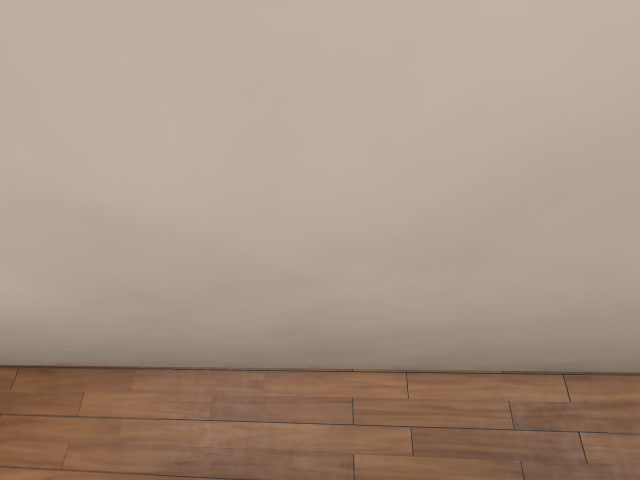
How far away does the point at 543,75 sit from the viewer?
15.9cm

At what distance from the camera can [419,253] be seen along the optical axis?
341 millimetres

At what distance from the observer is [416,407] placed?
123.9 centimetres

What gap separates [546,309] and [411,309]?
7.78 inches

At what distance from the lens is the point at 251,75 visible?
162 millimetres

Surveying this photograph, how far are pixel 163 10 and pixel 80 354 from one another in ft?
4.272

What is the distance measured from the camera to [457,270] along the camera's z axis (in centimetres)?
37.9

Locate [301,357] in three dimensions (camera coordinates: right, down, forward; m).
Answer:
(-0.057, 0.363, 1.057)

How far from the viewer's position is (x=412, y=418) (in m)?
1.225

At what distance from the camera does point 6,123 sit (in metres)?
0.194

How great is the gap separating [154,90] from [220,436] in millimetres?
1396

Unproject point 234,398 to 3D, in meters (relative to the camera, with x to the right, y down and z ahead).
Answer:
(-0.331, 0.614, 1.327)

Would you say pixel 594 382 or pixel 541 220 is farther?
pixel 594 382

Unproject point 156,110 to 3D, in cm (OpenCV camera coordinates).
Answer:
(-8.7, -6.9, 18.3)

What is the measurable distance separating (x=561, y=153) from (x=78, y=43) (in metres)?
0.259

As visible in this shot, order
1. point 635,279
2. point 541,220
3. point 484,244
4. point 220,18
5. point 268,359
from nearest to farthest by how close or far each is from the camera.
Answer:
point 220,18, point 541,220, point 484,244, point 635,279, point 268,359

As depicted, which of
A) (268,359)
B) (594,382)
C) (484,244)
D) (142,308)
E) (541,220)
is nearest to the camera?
(541,220)

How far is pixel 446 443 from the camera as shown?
1.180 meters

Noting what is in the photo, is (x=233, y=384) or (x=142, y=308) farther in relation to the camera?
(x=233, y=384)

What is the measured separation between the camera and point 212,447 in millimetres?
1261

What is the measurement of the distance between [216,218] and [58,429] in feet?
5.322

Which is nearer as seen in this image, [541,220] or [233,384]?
[541,220]

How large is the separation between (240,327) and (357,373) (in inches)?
30.71
